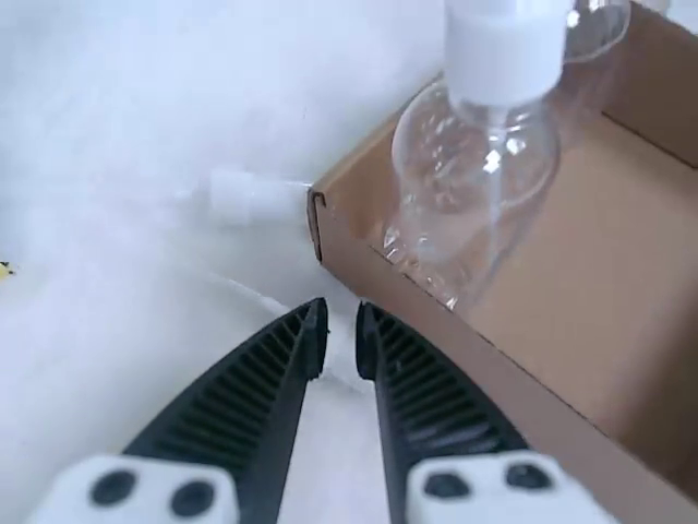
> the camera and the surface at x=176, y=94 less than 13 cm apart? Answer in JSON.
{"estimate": false}
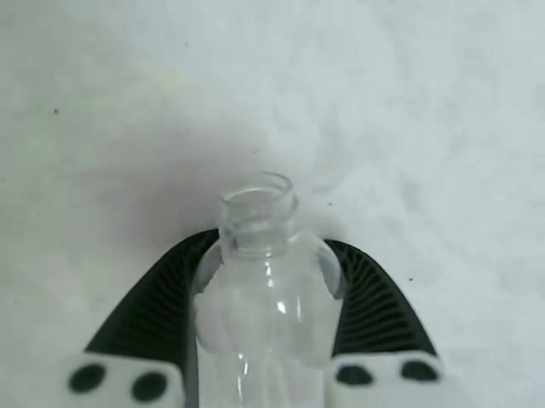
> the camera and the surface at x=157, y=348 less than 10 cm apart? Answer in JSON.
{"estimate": true}
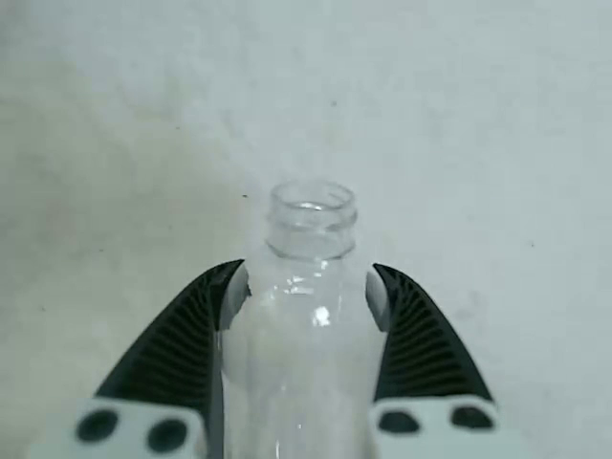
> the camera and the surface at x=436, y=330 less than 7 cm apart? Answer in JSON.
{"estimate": false}
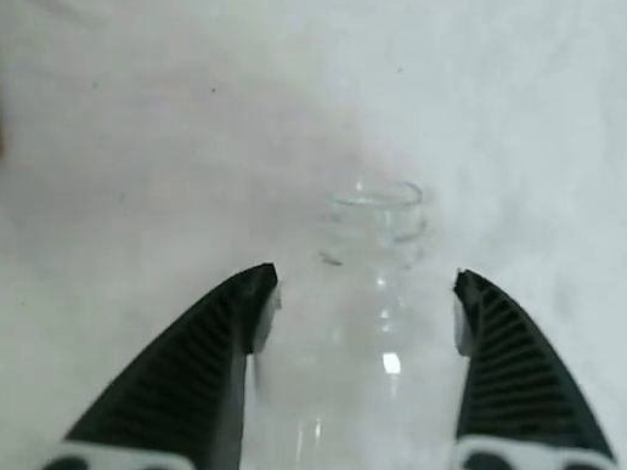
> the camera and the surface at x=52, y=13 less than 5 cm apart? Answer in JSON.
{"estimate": false}
